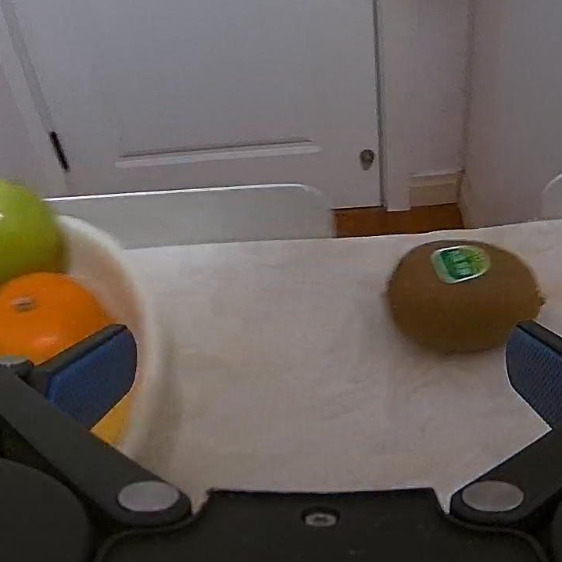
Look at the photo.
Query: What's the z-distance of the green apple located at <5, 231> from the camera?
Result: Roughly 216 millimeters from the viewpoint.
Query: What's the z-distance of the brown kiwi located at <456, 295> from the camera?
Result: Roughly 213 millimeters from the viewpoint.
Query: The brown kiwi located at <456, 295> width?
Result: Approximately 44 millimeters.
